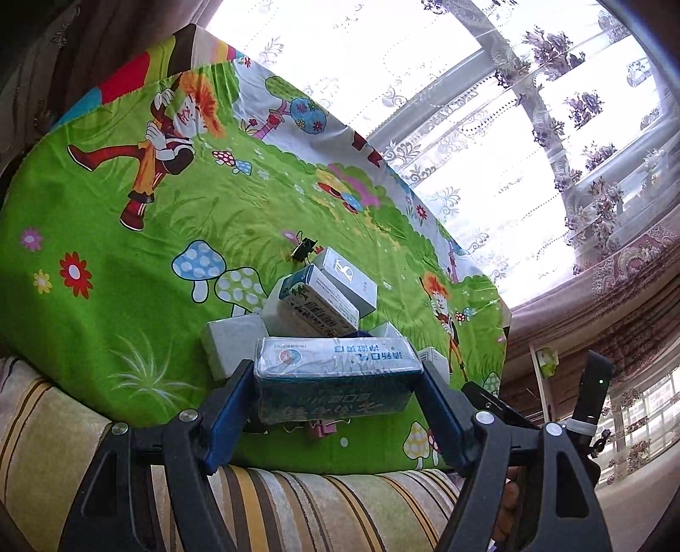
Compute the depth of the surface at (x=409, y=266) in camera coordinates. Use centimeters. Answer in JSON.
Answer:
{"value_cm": 52.9}
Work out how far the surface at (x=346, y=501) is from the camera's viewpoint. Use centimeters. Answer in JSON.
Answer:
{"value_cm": 15.3}
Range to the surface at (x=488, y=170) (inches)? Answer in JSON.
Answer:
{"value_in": 24.0}
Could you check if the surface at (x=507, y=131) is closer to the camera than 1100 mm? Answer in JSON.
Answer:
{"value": true}
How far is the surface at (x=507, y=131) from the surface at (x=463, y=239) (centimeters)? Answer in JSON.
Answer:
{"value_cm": 40.1}
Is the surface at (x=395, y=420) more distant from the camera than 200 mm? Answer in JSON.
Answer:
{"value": true}
